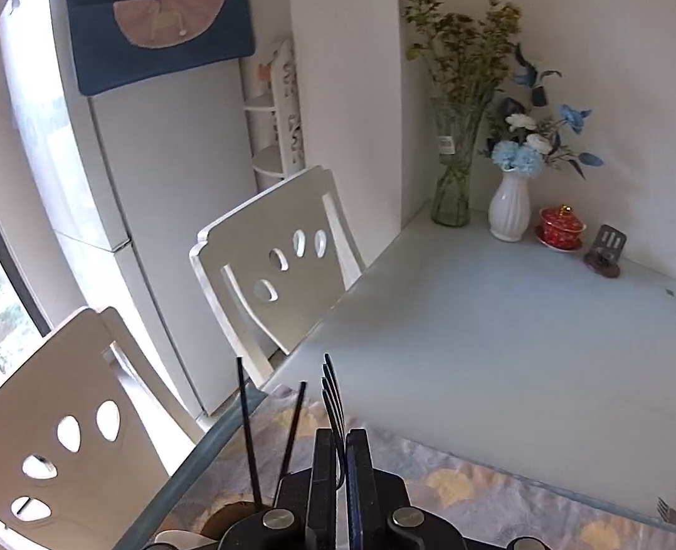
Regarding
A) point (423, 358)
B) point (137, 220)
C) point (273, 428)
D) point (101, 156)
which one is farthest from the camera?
point (137, 220)

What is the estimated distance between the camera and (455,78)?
693mm

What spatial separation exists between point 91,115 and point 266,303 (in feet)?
1.940

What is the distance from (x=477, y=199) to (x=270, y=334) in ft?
1.860

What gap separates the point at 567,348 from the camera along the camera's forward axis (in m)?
0.522

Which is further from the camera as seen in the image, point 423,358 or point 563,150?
point 563,150

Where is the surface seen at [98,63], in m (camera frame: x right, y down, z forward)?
(-0.493, -0.476, 0.616)

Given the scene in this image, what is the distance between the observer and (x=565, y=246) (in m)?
0.730

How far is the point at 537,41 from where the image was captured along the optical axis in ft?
1.962

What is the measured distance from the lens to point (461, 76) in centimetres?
69.1

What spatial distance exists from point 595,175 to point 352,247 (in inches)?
22.21

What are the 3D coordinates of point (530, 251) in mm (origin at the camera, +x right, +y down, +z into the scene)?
(411, -64, 761)

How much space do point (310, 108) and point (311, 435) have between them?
674 mm

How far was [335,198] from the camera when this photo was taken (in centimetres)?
78.2

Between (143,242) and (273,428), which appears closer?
(273,428)

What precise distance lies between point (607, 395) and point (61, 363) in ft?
2.393

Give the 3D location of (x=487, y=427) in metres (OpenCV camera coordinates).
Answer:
(0.184, 0.178, 0.417)

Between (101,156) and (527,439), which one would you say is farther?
(101,156)

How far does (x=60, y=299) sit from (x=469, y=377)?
4.759ft

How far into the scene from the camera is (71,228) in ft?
3.073

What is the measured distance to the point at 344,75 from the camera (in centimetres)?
71.6

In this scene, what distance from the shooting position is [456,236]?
0.817 meters

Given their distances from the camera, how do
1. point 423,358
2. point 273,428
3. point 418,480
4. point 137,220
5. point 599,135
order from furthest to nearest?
point 137,220
point 599,135
point 423,358
point 273,428
point 418,480
